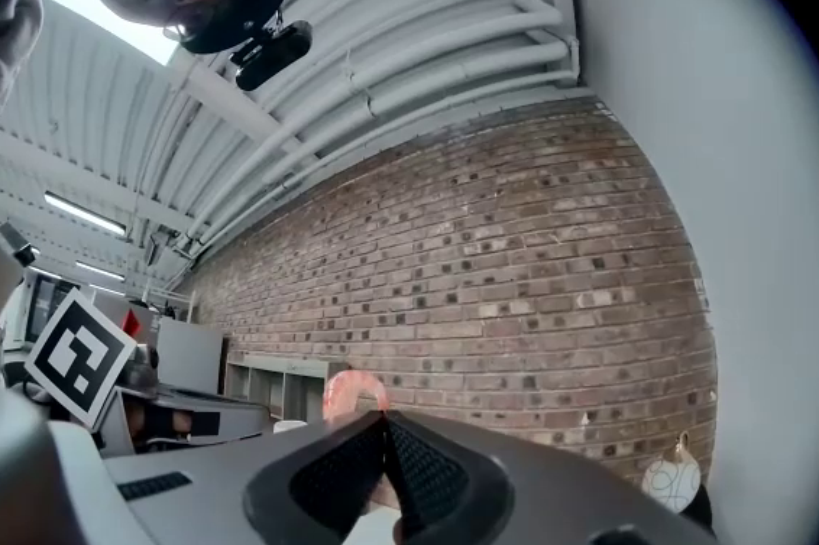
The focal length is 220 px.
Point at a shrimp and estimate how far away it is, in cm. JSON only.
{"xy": [340, 399], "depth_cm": 11.8}
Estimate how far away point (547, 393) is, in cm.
53.2
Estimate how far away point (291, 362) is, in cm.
99.9
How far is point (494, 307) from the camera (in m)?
0.674
